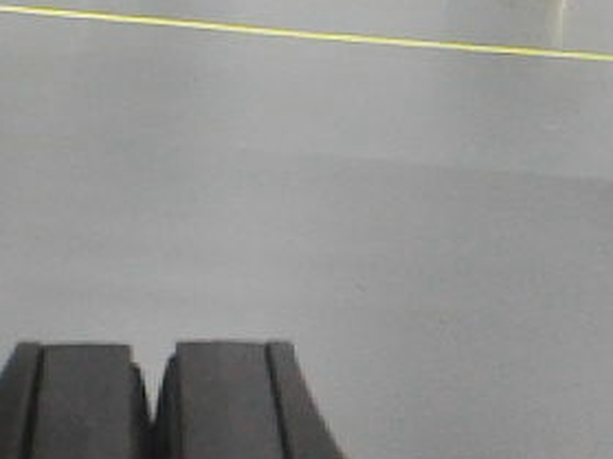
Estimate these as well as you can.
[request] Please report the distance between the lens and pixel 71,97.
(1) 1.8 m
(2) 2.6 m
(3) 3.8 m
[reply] 2
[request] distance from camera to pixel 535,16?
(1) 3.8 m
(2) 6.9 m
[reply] 1
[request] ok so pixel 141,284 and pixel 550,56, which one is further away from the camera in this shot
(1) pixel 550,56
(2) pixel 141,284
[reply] 1
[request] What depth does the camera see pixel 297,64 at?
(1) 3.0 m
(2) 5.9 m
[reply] 1
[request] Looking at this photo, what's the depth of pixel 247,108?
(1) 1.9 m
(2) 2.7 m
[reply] 2
